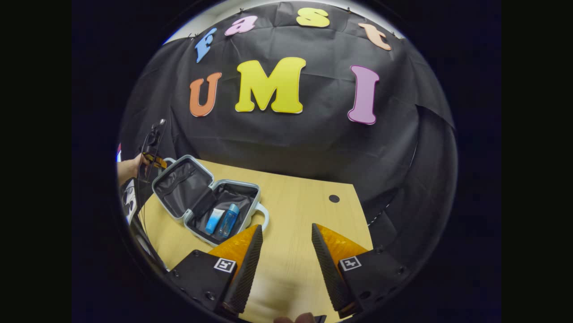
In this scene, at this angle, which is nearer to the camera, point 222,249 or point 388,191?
point 222,249

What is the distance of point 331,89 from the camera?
0.581 m

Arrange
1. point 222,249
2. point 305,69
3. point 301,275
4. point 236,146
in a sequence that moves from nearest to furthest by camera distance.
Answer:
point 222,249
point 301,275
point 305,69
point 236,146

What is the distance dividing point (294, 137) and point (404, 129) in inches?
25.58

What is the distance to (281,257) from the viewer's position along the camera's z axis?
1.256 feet

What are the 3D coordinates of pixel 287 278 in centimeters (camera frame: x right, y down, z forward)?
(0.9, 33.2, 31.6)

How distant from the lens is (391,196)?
0.842 meters

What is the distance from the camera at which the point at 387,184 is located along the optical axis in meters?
0.796

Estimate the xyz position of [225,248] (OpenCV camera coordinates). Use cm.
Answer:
(-4.6, 6.6, 9.7)

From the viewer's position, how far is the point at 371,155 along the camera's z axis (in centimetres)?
71.8

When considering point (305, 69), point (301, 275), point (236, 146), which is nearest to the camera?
point (301, 275)

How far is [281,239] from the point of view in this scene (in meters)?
0.448

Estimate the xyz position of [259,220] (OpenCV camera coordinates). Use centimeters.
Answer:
(-9.1, 18.8, 51.9)

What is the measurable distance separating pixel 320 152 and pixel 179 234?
31.74 inches

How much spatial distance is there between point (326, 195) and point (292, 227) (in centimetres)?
26.5

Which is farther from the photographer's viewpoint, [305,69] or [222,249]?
[305,69]

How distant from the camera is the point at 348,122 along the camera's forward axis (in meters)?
0.654

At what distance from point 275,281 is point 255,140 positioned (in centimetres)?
74.9

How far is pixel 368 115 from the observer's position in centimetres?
60.2

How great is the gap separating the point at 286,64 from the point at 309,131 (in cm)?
43.1

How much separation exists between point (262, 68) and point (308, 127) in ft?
1.441

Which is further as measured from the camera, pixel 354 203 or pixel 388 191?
pixel 388 191

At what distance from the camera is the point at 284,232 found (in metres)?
0.477
